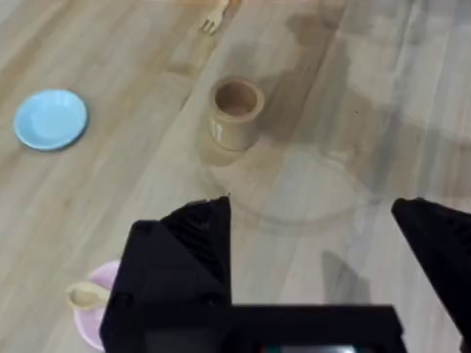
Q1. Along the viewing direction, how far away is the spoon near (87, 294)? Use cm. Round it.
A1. 32 centimeters

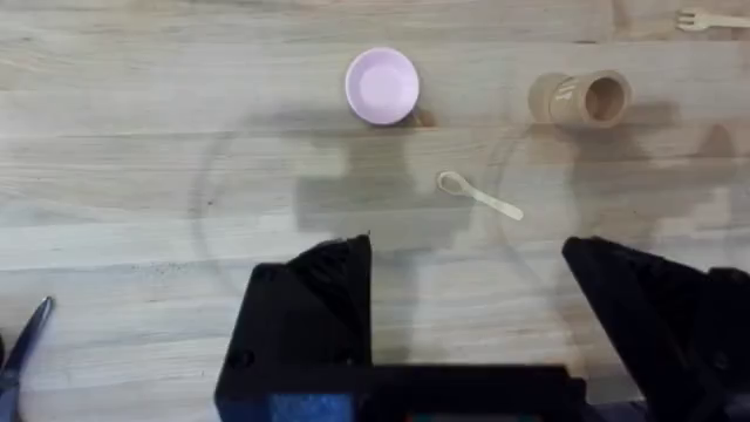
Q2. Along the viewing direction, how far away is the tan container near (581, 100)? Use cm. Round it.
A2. 43 centimeters

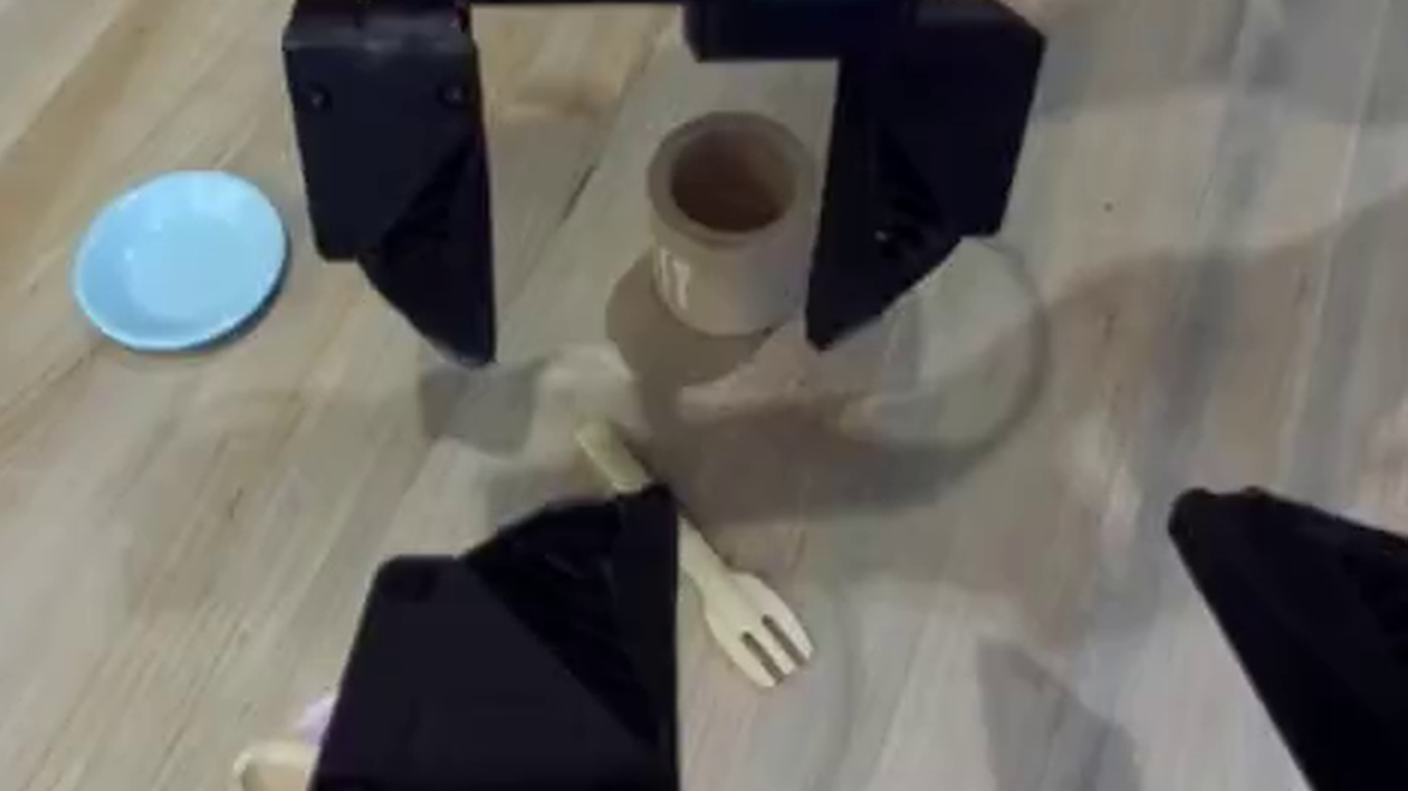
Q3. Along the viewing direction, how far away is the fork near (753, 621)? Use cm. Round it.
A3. 36 centimeters

